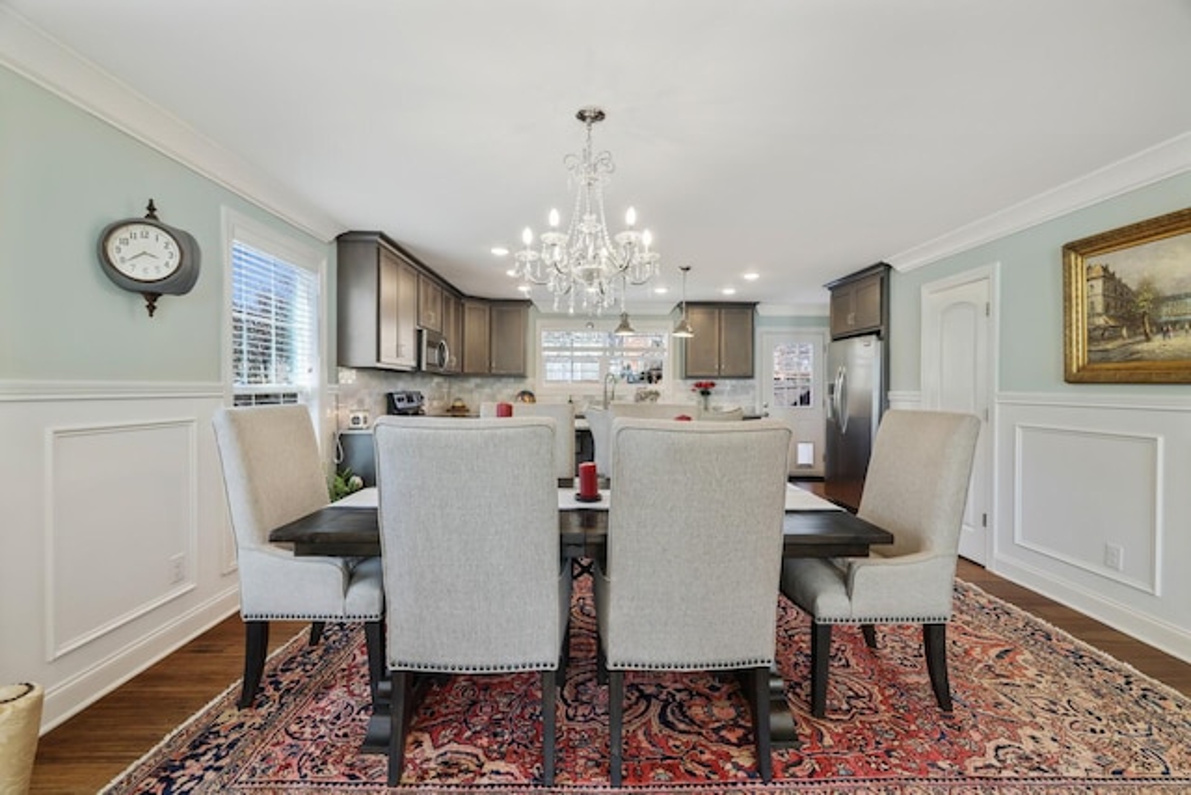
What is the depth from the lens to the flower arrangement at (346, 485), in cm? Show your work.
Opposite edges: (329, 495), (363, 480)
Real size across the view ~ 25.3 cm
Size in the image = sqrt((363 - 329)**2 + (495 - 480)**2) = 37 px
Focal length ~ 530 px
Distance = focal length * real size / size in the image = 530 * 25.3 / 37 = 362.4 cm
